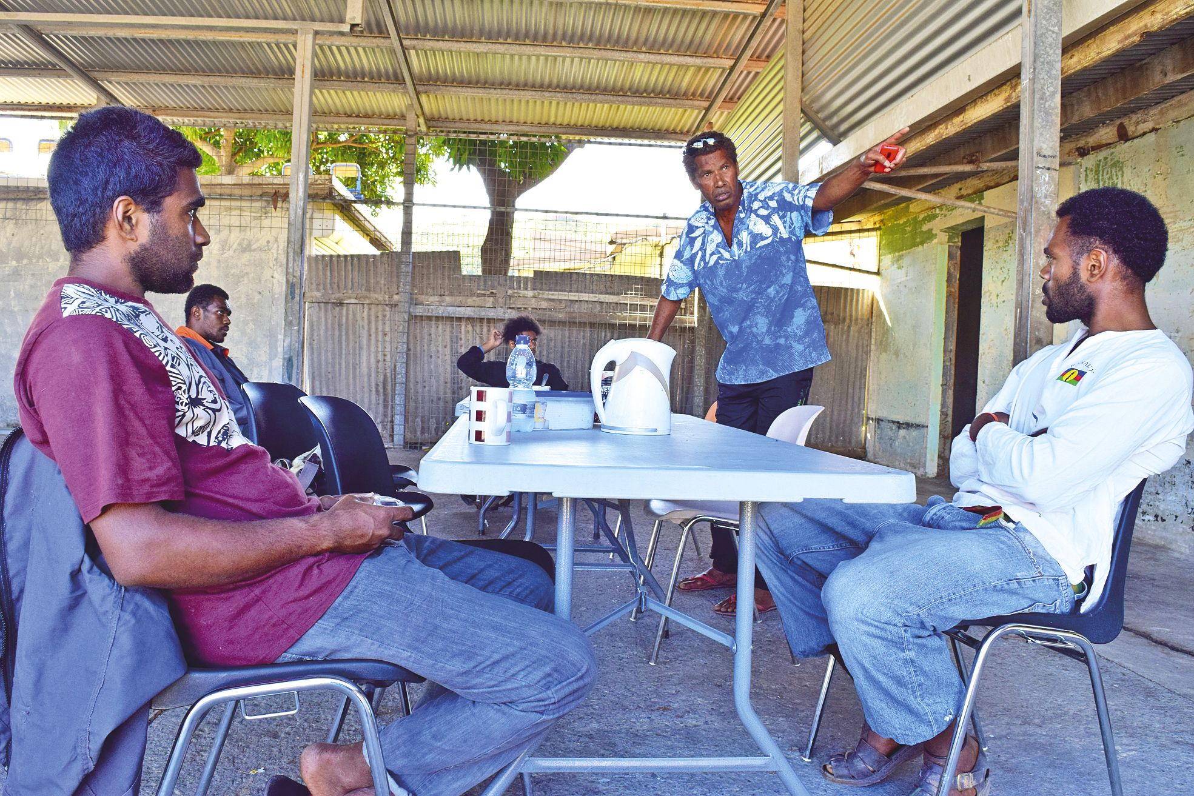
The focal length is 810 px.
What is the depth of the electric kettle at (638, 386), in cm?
206.4
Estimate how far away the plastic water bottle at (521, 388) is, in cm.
321.9
